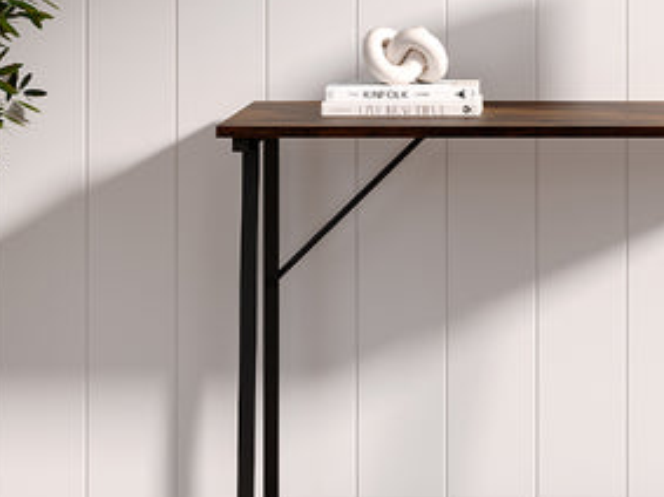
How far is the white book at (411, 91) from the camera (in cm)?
320.7
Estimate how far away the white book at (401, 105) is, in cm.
319.3
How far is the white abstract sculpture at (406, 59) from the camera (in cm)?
330.9
